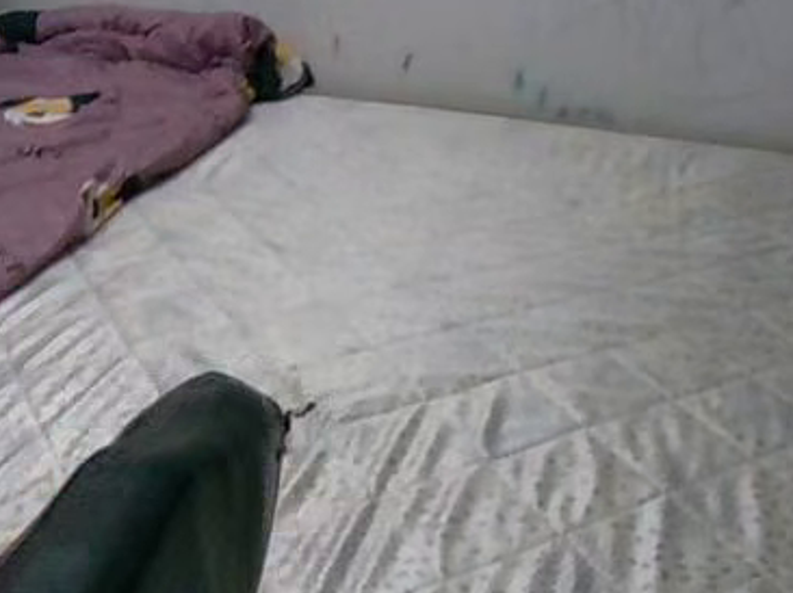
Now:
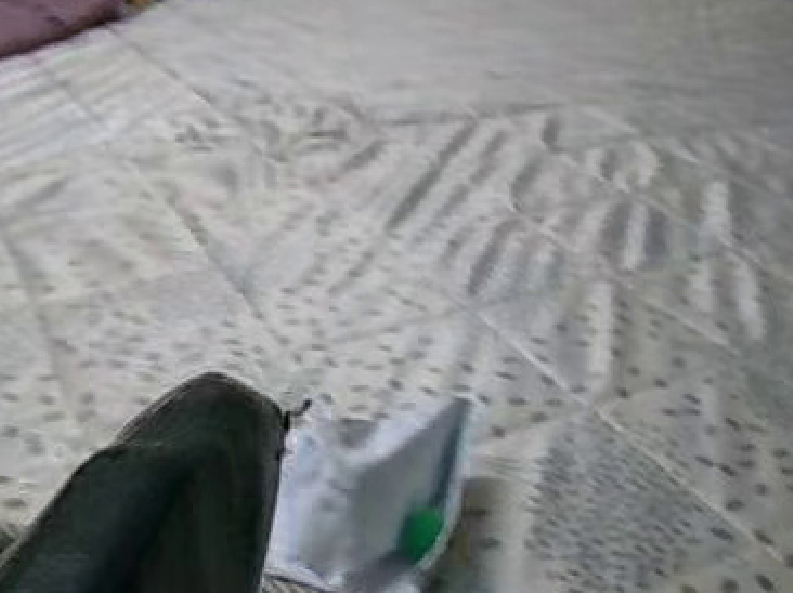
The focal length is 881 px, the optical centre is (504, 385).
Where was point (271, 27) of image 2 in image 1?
[235, 245]
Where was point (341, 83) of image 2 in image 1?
[294, 350]
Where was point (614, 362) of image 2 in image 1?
out of view
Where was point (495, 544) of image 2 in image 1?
out of view
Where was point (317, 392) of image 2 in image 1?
out of view
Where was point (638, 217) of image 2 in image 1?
[566, 573]
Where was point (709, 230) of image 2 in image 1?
[636, 591]
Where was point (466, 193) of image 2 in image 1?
[399, 542]
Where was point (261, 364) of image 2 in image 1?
out of view
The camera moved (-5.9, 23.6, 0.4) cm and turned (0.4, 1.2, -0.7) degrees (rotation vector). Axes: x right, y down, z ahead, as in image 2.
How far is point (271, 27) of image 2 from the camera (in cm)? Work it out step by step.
Match in image 1: (235, 245)
Lens distortion: small
With the camera's turn undone = (235, 245) rotated by (-0.4, -1.2, 0.7) degrees = (217, 247)
Disparity in y = 247 - 27 = 220 px
Pixels from centre = 247 - 385 = -138 px
Depth = (focal length * move down - pixels from centre * move ahead) / disparity = (881 * 23.6 - (-138) * 0.4) / 220 = (20791.6 - (-55.2)) / 220 = 20846.8 / 220 = 94.8 cm
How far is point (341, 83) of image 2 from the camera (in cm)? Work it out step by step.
Match in image 1: (294, 350)
Lens distortion: small
With the camera's turn undone = (294, 350) rotated by (-0.4, -1.2, 0.7) degrees = (275, 353)
Disparity in y = 353 - 83 = 270 px
Pixels from centre = 353 - 385 = -32 px
Depth = (focal length * move down - pixels from centre * move ahead) / disparity = (881 * 23.6 - (-32) * 0.4) / 270 = (20791.6 - (-12.8)) / 270 = 20804.4 / 270 = 77.1 cm
